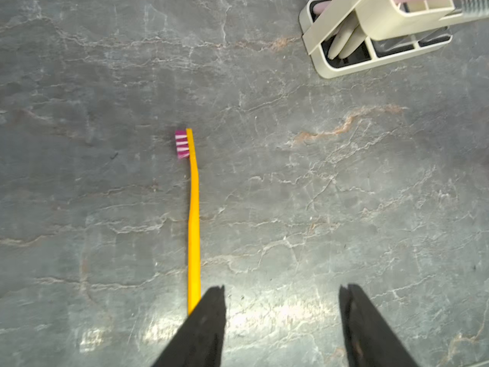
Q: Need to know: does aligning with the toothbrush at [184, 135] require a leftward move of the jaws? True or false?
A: true
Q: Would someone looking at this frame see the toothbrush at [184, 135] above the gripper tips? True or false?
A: true
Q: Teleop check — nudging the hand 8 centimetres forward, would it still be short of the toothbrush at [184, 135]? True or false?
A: true
